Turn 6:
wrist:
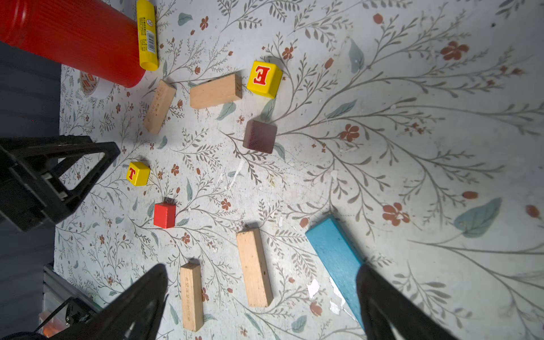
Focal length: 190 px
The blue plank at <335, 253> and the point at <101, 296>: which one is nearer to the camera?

The blue plank at <335, 253>

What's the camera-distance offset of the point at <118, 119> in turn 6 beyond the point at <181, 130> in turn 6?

~82 millimeters

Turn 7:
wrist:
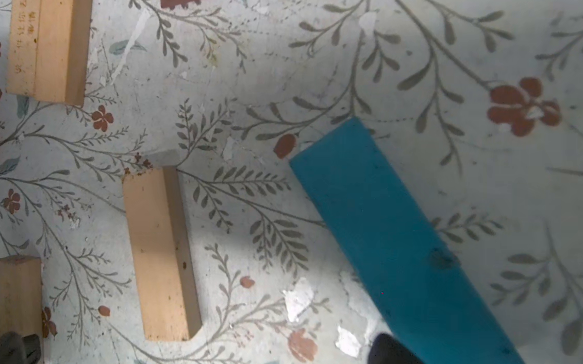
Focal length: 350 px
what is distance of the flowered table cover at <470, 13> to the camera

~141 millimeters

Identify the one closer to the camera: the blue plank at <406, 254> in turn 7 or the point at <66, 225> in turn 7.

The blue plank at <406, 254> in turn 7

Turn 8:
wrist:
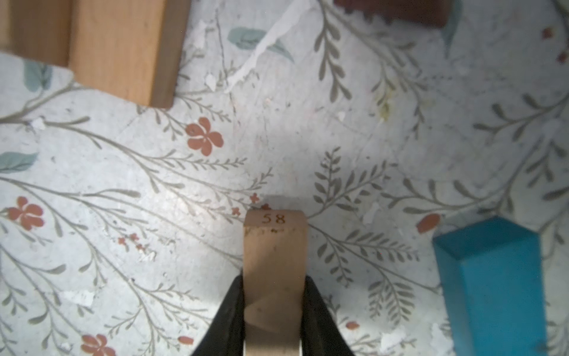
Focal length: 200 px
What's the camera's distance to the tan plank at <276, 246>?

~75 millimeters

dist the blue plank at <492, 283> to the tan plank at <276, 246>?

~86 millimeters

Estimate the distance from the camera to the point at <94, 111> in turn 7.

~172 millimeters

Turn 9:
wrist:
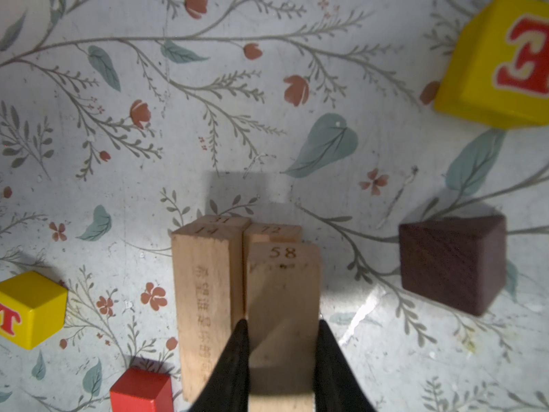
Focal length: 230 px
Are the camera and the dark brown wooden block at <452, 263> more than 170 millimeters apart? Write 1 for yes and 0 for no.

0

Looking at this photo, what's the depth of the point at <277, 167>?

~106 millimeters

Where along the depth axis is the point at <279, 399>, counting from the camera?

~85 millimeters

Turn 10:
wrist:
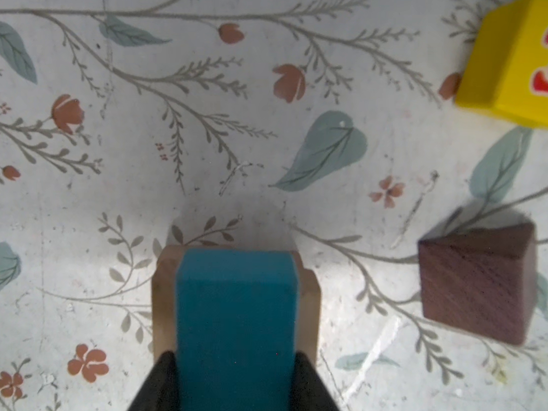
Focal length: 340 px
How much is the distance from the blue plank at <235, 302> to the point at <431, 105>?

~89 millimeters

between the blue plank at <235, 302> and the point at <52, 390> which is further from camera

The point at <52, 390>

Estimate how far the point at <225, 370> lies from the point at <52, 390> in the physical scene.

~102 millimeters

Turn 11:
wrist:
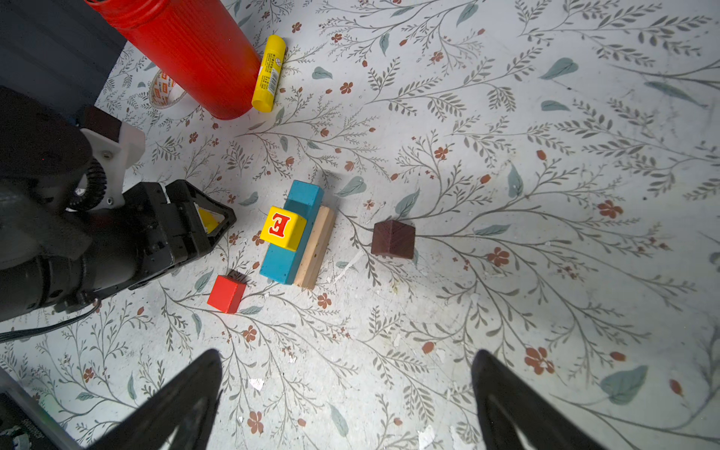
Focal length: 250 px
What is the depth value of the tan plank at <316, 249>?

~242 millimeters

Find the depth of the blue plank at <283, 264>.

~226 millimeters

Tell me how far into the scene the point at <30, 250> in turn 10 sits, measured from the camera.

~120 millimeters

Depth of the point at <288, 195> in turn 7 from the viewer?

~156 millimeters

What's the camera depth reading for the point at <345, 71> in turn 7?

~149 millimeters

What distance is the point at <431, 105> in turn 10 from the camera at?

~117 millimeters

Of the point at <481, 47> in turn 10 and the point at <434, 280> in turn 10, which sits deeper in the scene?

The point at <434, 280> in turn 10

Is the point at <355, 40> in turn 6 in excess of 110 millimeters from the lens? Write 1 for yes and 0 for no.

1

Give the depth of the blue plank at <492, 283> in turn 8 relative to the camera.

~78 millimeters

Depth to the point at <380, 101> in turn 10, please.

~115 millimeters

